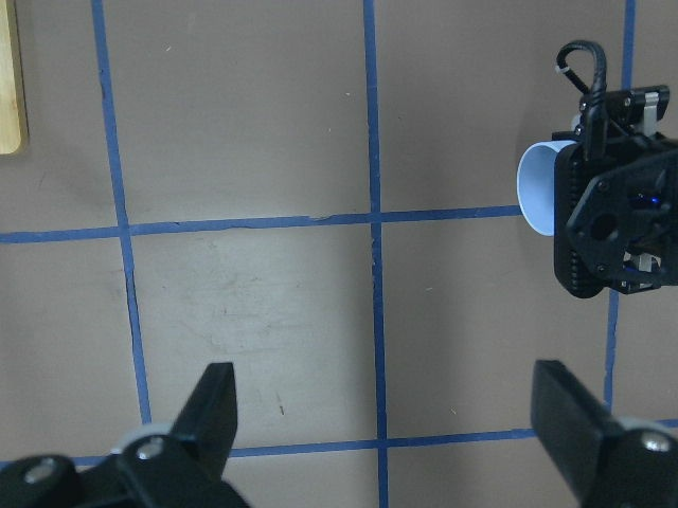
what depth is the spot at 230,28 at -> around 17.3 inches
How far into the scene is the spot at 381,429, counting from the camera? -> around 20.3 inches
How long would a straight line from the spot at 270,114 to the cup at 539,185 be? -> around 10.0 inches
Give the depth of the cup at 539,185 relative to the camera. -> around 17.7 inches
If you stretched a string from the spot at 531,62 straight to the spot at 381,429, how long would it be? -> around 15.3 inches
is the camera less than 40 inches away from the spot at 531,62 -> yes
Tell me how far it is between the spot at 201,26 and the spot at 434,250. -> around 11.6 inches
